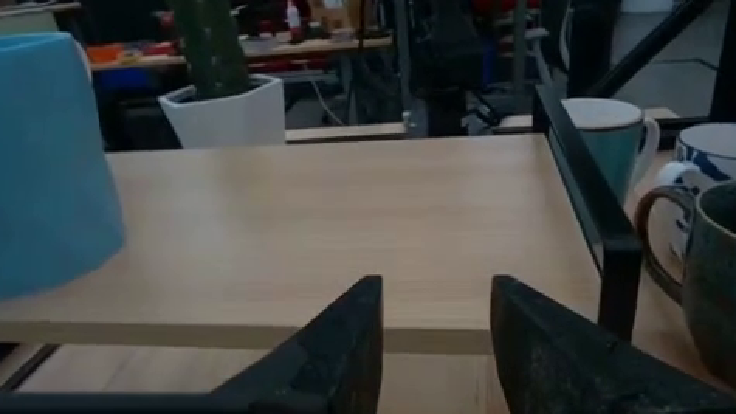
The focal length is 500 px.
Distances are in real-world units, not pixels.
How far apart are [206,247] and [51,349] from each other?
26.6cm

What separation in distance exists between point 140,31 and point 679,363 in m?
4.144

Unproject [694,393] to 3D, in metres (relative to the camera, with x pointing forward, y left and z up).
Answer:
(0.057, -0.039, -0.022)

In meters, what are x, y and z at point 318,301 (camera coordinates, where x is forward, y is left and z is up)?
(0.189, 0.018, -0.035)

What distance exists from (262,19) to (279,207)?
325.6 cm

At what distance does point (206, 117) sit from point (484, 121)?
351mm

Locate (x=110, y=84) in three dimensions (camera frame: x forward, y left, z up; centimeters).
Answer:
(282.0, 139.5, 66.6)

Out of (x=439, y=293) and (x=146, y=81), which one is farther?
(x=146, y=81)

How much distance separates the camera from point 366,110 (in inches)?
128.28

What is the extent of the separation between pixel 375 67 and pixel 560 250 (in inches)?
122.35

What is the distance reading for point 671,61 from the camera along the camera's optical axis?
11.419 feet

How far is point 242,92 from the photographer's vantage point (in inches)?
23.03

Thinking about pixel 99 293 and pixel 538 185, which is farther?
pixel 538 185

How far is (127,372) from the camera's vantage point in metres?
0.378

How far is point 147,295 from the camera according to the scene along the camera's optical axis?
0.206 meters

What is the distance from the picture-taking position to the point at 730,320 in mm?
273

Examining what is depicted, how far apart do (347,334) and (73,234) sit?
0.614 ft

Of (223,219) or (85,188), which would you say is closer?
(85,188)

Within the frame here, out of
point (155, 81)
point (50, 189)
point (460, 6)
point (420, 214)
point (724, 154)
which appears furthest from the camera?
point (155, 81)

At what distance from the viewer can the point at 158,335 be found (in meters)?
0.192

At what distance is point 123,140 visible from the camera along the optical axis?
2768 mm

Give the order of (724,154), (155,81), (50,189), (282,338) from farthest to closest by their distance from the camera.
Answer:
(155,81), (724,154), (50,189), (282,338)

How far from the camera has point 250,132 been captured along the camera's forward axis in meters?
0.568
